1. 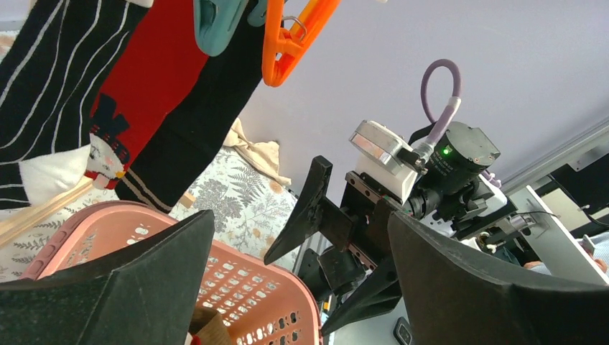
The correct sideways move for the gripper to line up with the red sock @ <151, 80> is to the left.
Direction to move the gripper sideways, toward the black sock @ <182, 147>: left.
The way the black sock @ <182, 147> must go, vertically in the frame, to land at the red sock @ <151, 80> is up.
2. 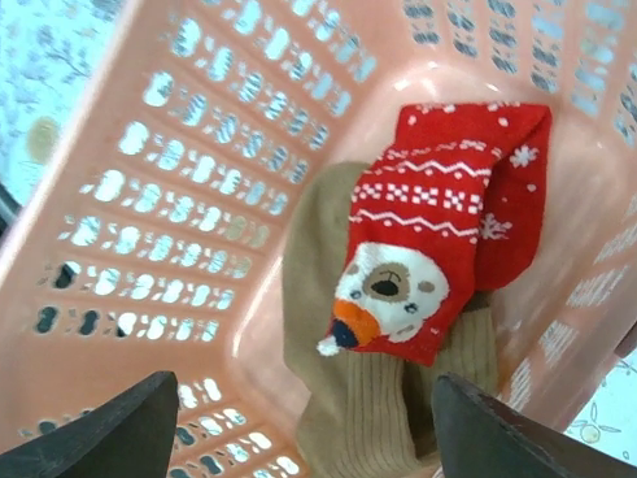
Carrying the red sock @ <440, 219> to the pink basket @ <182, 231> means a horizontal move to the left in the frame.
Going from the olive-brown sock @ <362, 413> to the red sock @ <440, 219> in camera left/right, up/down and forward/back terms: 0.036 metres right, 0.097 metres up and 0.019 metres back.
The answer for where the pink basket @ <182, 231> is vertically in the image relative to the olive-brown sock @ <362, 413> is up.
